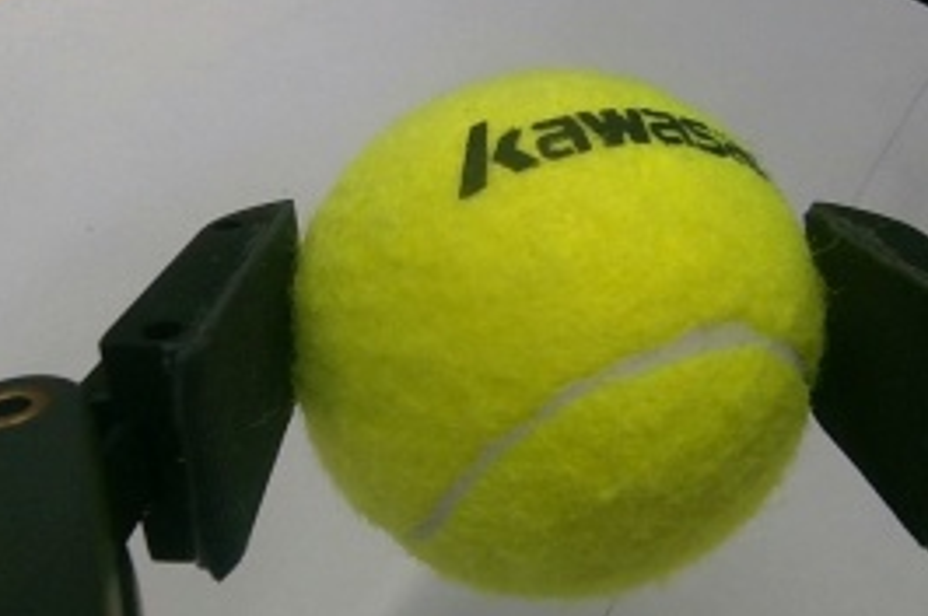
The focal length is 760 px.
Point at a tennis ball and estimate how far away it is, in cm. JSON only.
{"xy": [558, 313], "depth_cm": 6.5}
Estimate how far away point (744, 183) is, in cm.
7.5
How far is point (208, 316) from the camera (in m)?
0.074
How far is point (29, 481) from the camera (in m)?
0.062
